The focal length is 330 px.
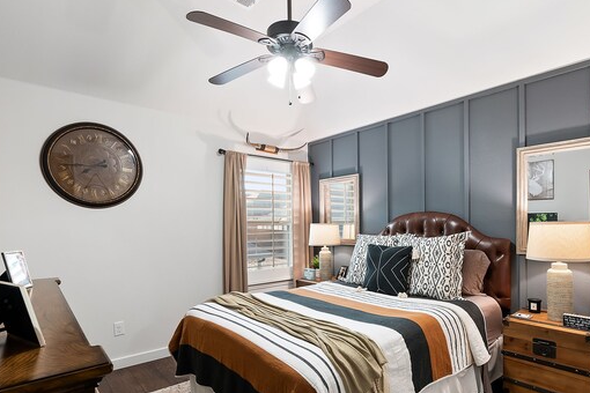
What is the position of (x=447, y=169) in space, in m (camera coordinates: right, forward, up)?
(1.61, 3.40, 0.28)

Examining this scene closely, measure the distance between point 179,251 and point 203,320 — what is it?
1.80 meters

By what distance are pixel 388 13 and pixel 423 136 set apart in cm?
135

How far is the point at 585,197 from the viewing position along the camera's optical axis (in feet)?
7.96

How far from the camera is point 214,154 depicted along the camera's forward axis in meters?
4.28

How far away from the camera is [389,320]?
2.05 metres

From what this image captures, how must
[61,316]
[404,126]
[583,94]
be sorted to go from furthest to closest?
1. [404,126]
2. [583,94]
3. [61,316]

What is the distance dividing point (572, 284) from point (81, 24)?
421cm

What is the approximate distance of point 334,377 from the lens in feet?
4.82

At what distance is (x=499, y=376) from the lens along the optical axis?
2.54 m

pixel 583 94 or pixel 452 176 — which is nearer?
pixel 583 94

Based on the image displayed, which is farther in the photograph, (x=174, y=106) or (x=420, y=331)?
(x=174, y=106)

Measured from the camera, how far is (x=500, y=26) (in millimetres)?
2584

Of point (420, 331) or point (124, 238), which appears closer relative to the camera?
point (420, 331)

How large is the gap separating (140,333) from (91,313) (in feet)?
1.70

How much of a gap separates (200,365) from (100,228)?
200 cm

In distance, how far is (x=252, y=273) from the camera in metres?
4.51

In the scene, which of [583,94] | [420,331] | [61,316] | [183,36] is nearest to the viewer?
[61,316]

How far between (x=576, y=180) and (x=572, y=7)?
1.27m

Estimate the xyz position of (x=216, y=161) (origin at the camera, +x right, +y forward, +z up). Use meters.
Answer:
(-0.95, 4.29, 0.43)

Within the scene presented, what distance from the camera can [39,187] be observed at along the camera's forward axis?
327cm

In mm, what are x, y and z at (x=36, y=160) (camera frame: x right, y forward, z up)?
(-2316, 3266, 316)

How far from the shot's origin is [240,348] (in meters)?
1.86
